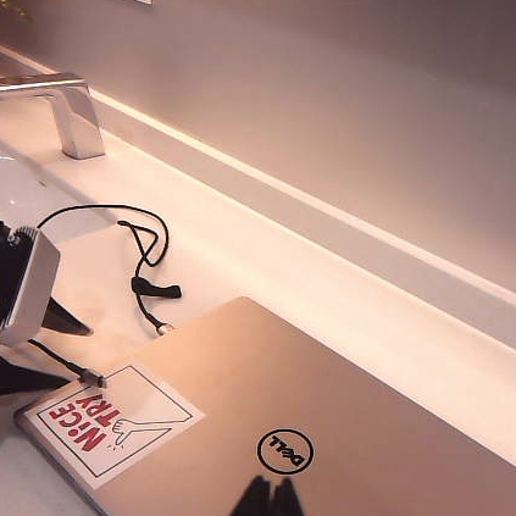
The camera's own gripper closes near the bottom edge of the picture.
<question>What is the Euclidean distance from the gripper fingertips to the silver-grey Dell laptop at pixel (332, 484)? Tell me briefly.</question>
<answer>Approximately 30.2 centimetres.</answer>
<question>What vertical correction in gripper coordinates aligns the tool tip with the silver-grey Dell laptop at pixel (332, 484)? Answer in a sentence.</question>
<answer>It's 23.3 centimetres down.</answer>
